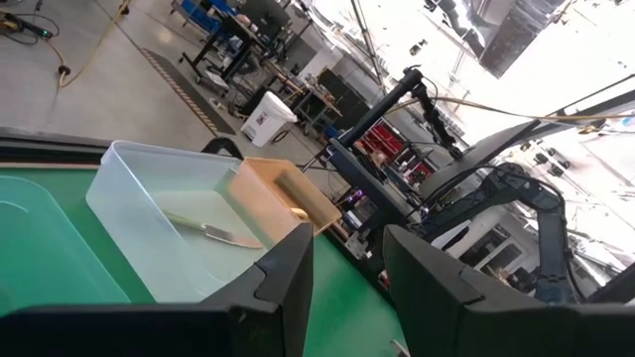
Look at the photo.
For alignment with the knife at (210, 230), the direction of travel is left.
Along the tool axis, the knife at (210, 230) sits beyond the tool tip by 11.7 in.
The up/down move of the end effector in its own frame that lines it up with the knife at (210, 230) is 6.3 in down.
